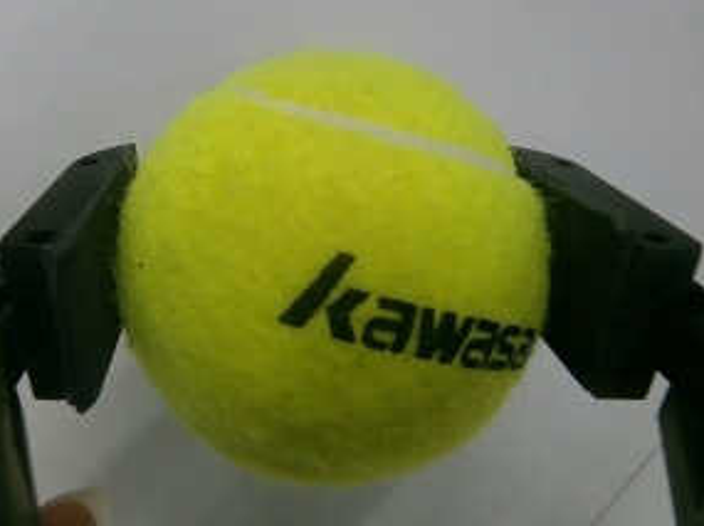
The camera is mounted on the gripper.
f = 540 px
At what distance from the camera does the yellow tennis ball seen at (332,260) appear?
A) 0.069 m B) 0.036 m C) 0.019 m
A
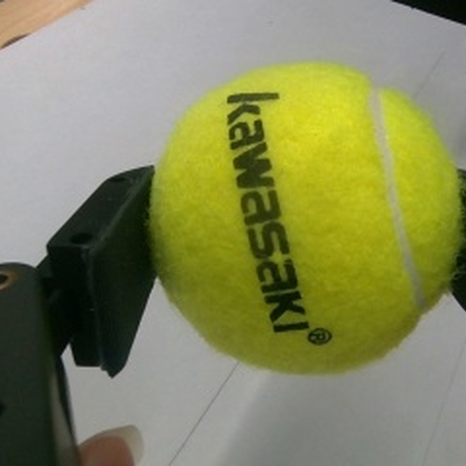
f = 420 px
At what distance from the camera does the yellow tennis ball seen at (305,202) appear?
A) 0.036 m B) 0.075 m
B
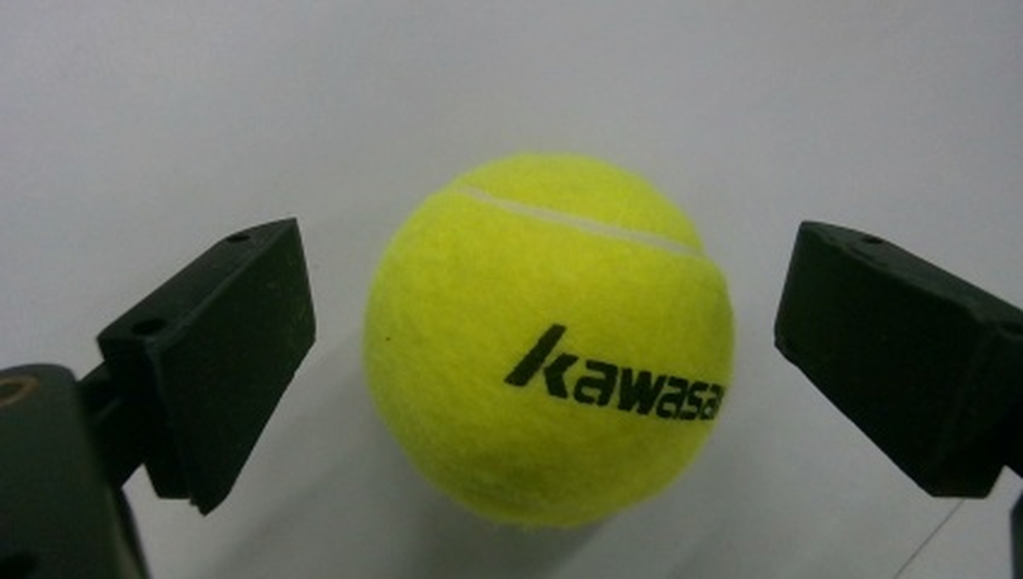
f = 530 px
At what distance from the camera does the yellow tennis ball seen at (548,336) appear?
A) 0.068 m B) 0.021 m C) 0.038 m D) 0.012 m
A
